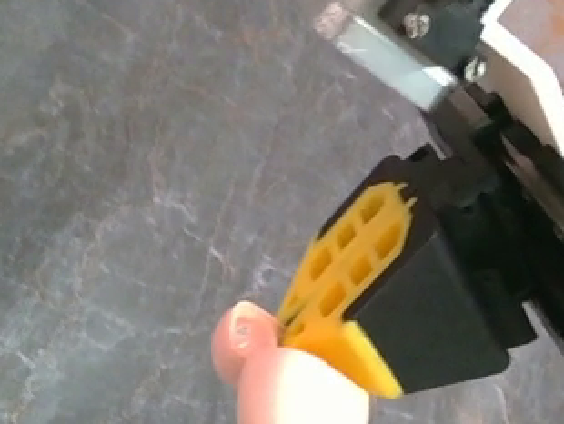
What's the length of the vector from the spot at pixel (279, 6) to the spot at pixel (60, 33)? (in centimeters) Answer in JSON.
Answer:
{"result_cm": 16.6}
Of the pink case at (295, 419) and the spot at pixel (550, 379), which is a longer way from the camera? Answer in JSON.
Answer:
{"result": "spot at pixel (550, 379)"}
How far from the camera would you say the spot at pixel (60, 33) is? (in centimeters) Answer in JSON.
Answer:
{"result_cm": 46.0}
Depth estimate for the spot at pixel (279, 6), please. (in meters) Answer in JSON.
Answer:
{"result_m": 0.550}
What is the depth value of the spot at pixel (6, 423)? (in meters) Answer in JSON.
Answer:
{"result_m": 0.346}
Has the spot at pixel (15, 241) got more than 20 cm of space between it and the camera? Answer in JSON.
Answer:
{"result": true}
